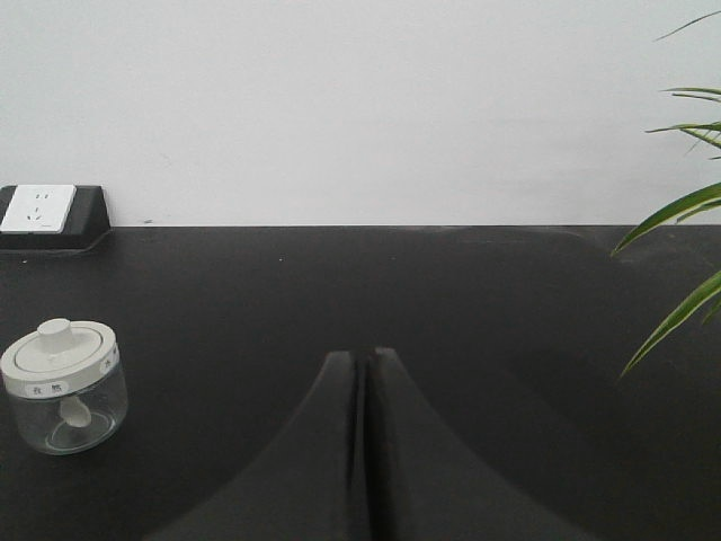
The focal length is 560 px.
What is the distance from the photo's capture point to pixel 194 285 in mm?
702

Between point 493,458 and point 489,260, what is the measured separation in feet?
1.229

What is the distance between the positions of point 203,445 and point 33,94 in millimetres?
617

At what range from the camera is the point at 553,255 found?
792 mm

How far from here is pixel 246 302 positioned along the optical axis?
0.664 m

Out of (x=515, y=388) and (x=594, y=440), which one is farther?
(x=515, y=388)

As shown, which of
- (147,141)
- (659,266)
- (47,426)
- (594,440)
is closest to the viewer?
(47,426)

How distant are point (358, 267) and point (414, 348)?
0.199 meters

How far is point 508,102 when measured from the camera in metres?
0.819

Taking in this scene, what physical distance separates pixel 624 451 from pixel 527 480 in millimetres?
92

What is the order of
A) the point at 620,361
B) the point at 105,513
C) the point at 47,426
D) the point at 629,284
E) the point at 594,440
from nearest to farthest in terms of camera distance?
1. the point at 105,513
2. the point at 47,426
3. the point at 594,440
4. the point at 620,361
5. the point at 629,284

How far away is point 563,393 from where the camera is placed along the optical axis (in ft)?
1.683

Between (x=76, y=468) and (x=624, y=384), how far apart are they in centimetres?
48.0

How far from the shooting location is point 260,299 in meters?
0.670

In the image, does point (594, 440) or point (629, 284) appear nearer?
point (594, 440)

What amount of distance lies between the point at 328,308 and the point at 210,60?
39.8 centimetres

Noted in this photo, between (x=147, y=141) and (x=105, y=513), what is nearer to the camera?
(x=105, y=513)

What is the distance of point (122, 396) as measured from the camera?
0.459 metres

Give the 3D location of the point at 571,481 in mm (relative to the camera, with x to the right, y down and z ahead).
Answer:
(159, 172, 419)

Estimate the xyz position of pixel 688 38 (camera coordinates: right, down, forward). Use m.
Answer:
(0.467, -0.303, 0.792)

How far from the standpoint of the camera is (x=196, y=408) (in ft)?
1.613

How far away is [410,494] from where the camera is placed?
68 millimetres

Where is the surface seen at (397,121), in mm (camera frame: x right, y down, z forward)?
(56, -195, 826)
